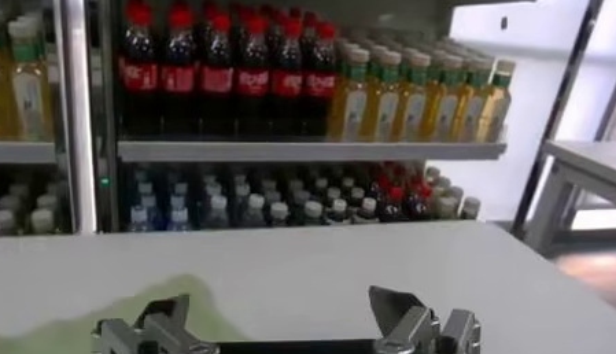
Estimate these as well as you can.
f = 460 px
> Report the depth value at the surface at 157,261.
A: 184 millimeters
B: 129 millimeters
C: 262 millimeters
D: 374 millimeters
D
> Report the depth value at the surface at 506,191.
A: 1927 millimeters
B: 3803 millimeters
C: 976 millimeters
A
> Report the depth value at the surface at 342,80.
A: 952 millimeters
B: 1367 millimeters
A
